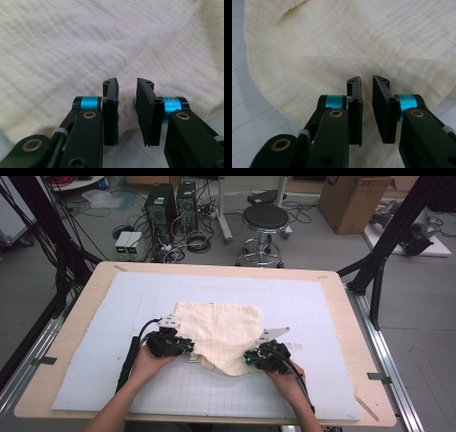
**depth of the surface at (248, 28)
Report lengths in mm. Leave out the unit.**
164

**What's the depth to the cloth at (398, 42) in mm? Leave out the unit.**
142

**What's the distance between the surface at (346, 119) and the cloth at (398, 42) in mm? Leave out the unit.**
106

**Next: the surface at (372, 48) or the surface at (325, 103), which is closer to the camera?**
surface at (325, 103)

